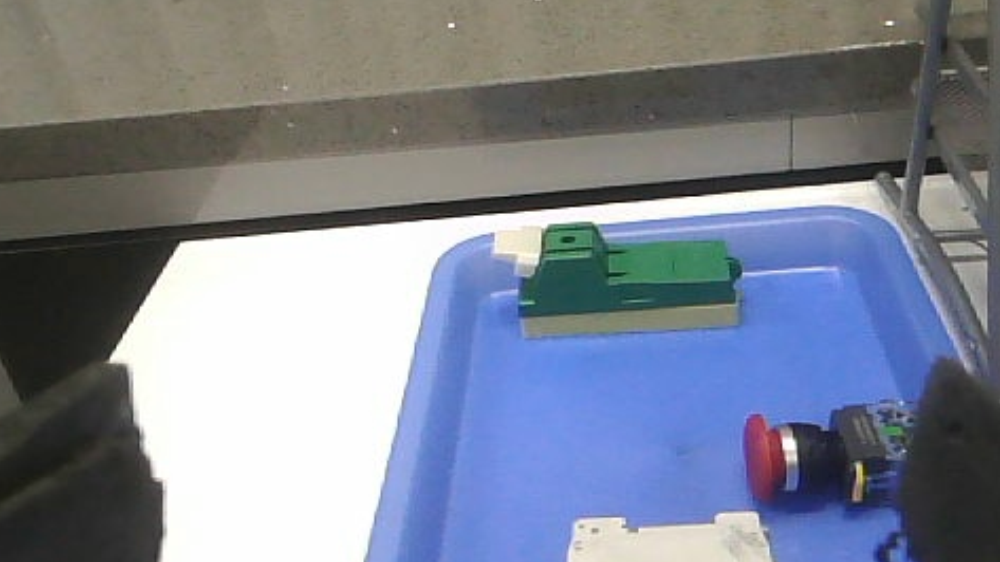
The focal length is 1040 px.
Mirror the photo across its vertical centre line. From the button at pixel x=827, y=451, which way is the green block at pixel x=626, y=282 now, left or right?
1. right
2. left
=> 1
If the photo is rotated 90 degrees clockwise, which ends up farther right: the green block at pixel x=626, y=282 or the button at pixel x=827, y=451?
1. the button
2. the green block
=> 2
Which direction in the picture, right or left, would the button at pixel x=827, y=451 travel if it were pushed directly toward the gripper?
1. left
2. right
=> 1
